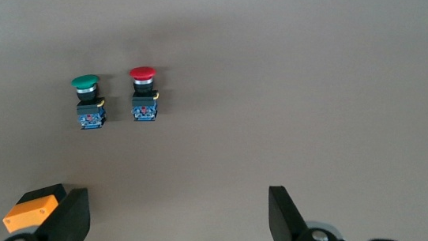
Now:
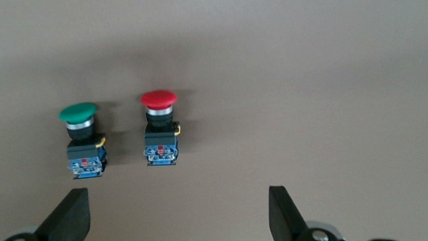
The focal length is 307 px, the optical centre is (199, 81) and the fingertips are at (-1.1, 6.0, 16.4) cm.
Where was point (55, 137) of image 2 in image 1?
[68, 98]
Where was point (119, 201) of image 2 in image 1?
[114, 147]
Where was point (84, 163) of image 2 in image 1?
[89, 118]
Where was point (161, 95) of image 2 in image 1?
[145, 70]
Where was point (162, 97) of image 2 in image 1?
[145, 71]
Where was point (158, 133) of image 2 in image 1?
[141, 97]
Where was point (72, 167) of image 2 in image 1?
[80, 120]
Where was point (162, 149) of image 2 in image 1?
[144, 109]
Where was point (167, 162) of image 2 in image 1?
[148, 118]
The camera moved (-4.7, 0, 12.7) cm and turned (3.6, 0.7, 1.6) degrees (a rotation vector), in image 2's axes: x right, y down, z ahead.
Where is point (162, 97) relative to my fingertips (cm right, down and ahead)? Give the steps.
In image 1: (145, 71)
Lens distortion: small
Without the rotation = (145, 71) rotated by (-3.6, -0.7, -1.6) degrees = (141, 92)
Disparity in x = 141 - 162 = -21 px
Pixels from centre = 141 - 199 = -58 px
Depth = (focal length · move right - pixels from centre · move ahead) / disparity = (307 · (-4.7) - (-58) · 12.7) / (-21) = (-1442.9 - (-736.6)) / (-21) = -706.3 / (-21) = 33.6 cm
Right of the camera = (x - centre x) · depth / focal length = (162 - 199) · 33.6 / 307 = -4.0 cm
Down from the camera = (y - centre y) · depth / focal length = (97 - 81) · 33.6 / 307 = 1.8 cm
From the fingertips = (right, down, depth) - fingertips = (-4.0, 1.8, 33.6) - (-1.1, 6.0, 16.4) = (-2.9, -4.2, 17.2) cm
Between the fingers? no
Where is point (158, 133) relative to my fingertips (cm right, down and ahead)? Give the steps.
In image 1: (141, 97)
Lens distortion: small
Without the rotation = (141, 97) rotated by (-3.6, -0.7, -1.6) degrees = (138, 118)
Disparity in x = 138 - 158 = -20 px
Pixels from centre = 138 - 199 = -61 px
Depth = (focal length · move right - pixels from centre · move ahead) / disparity = (307 · (-4.7) - (-61) · 12.7) / (-20) = (-1442.9 - (-774.7)) / (-20) = -668.2 / (-20) = 33.4 cm
Right of the camera = (x - centre x) · depth / focal length = (158 - 199) · 33.4 / 307 = -4.5 cm
Down from the camera = (y - centre y) · depth / focal length = (133 - 81) · 33.4 / 307 = 5.7 cm
From the fingertips = (right, down, depth) - fingertips = (-4.5, 5.7, 33.4) - (-1.1, 6.0, 16.4) = (-3.4, -0.3, 17.0) cm
Between the fingers? no
